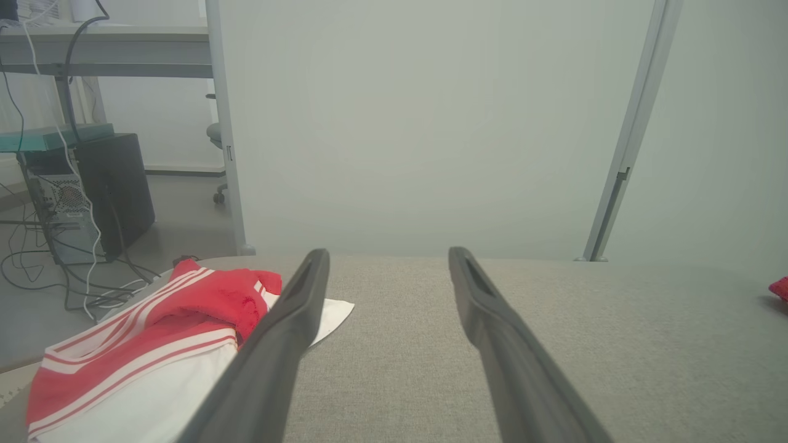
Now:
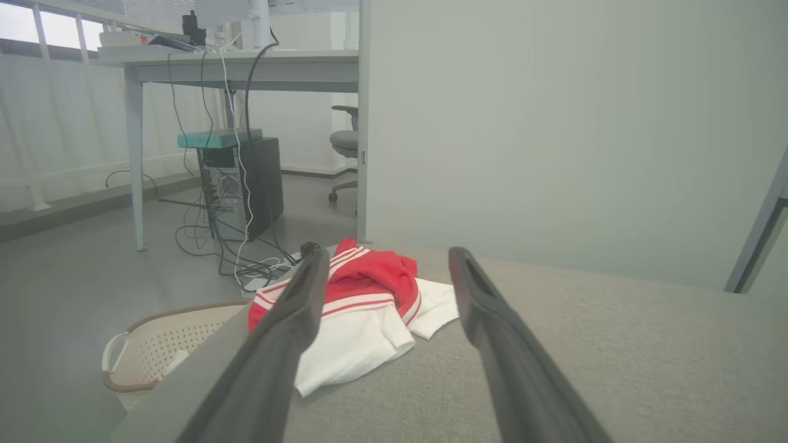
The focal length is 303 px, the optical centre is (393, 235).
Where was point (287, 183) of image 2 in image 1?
[157, 186]
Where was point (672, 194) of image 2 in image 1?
[536, 176]
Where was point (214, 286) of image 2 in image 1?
[60, 325]
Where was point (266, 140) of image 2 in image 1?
[117, 137]
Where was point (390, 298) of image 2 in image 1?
[229, 334]
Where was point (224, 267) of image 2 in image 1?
[71, 300]
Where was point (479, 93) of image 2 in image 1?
[351, 81]
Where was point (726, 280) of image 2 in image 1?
[583, 249]
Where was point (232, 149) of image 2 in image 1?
[66, 151]
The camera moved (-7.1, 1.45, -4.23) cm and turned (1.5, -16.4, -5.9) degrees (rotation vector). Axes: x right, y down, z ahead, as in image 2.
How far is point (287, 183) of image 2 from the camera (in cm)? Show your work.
Same point in image 1: (157, 186)
Lens distortion: small
With the camera's turn undone = (157, 186) rotated by (-1.5, 16.4, 5.9) degrees = (279, 185)
Parallax in x = 279 - 287 = -8 px, too small to triangulate
Depth by eye ≈ 270.9 cm
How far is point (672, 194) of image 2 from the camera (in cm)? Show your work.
Same point in image 1: (536, 176)
Lens distortion: too large to triangulate
Depth by eye ≈ 68.1 cm
